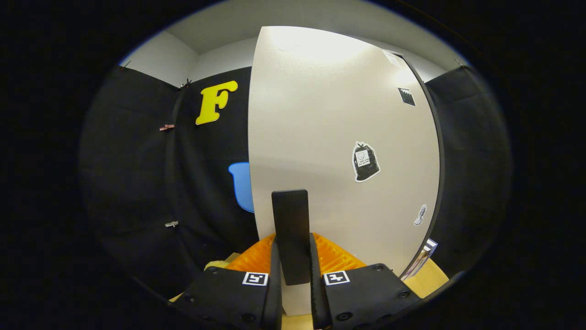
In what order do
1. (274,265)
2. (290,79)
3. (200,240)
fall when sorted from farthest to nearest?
(200,240) → (290,79) → (274,265)

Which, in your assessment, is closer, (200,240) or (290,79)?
(290,79)

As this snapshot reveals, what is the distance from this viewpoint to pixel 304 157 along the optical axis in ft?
0.501

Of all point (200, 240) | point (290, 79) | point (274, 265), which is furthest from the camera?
point (200, 240)

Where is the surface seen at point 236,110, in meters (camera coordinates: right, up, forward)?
(-0.314, 0.365, 0.682)

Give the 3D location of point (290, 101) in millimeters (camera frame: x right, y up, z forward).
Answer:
(-7, 88, 149)

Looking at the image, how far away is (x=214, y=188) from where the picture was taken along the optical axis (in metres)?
0.704

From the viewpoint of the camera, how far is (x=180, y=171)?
673 millimetres

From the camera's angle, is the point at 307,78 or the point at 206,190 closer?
the point at 307,78

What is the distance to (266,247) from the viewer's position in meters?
0.114

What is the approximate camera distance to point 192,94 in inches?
26.35

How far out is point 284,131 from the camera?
0.149 metres

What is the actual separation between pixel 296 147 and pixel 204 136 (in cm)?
76.6

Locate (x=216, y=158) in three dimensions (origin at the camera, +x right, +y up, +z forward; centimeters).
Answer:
(-42.1, 7.3, 70.3)

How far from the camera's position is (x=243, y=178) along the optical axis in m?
0.700

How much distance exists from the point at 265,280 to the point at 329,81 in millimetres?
228

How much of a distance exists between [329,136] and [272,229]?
128mm

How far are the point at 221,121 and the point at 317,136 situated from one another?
2.394 feet

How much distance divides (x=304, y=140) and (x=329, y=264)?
5.21 inches

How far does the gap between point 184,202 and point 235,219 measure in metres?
0.335

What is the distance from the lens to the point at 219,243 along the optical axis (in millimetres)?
695

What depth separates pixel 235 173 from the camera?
704 millimetres

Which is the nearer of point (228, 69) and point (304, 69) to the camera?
point (304, 69)
